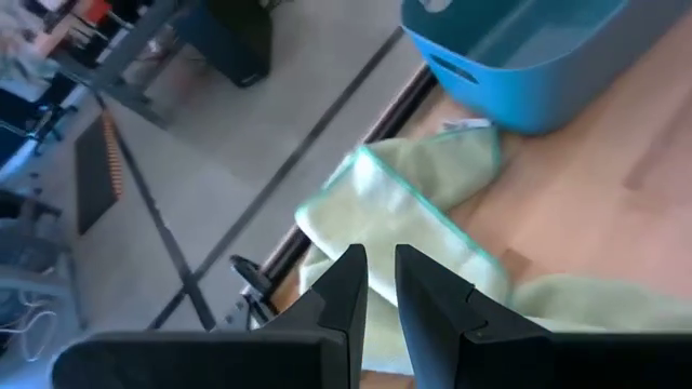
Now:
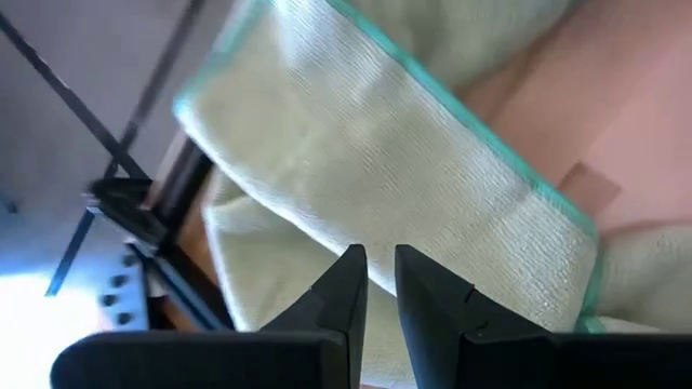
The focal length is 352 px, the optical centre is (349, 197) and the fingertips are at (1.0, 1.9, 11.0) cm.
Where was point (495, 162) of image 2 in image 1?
[457, 240]
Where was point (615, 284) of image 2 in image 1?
[521, 303]
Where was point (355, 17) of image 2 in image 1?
[392, 175]
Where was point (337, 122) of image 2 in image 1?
[381, 221]
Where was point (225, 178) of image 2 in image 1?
[316, 250]
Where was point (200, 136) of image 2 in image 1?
[308, 226]
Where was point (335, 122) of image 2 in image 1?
[380, 221]
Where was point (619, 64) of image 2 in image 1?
[523, 200]
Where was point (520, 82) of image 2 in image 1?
[476, 209]
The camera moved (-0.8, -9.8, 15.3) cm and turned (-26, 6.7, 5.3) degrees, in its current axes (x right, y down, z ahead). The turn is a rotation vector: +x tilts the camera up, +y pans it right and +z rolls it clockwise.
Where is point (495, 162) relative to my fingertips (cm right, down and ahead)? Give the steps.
In image 1: (457, 240)
Lens distortion: small
Without the rotation = (457, 240) rotated by (26, -6.7, -5.3) degrees = (413, 68)
Disparity in y = 68 - 162 = -94 px
Pixels from centre = 68 - 197 = -129 px
Depth = (focal length * move down - pixels from centre * move ahead) / disparity = (352 * (-9.8) - (-129) * 15.3) / (-94) = (-3449.6 - (-1973.7)) / (-94) = -1475.9 / (-94) = 15.7 cm
Right of the camera = (x - centre x) * depth / focal length = (495 - 349) * 15.7 / 352 = 6.5 cm
Down from the camera = (y - centre y) * depth / focal length = (162 - 197) * 15.7 / 352 = -1.6 cm
Offset = (right, down, depth) - fingertips = (6.5, -1.6, 15.7) - (1.0, 1.9, 11.0) = (5.5, -3.5, 4.7) cm
Between the fingers? no
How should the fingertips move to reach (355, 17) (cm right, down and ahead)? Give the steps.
In image 1: (392, 175)
Lens distortion: small, but there's too little parallax to triangulate reliably
Estimated depth ~ 16.8 cm
Right of the camera = (x - centre x) * depth / focal length = (355 - 349) * 16.8 / 352 = 0.3 cm
Down from the camera = (y - centre y) * depth / focal length = (17 - 197) * 16.8 / 352 = -8.6 cm
Offset = (right, down, depth) - fingertips = (0.3, -8.6, 16.8) - (1.0, 1.9, 11.0) = (-0.7, -10.5, 5.8) cm
Between the fingers? no
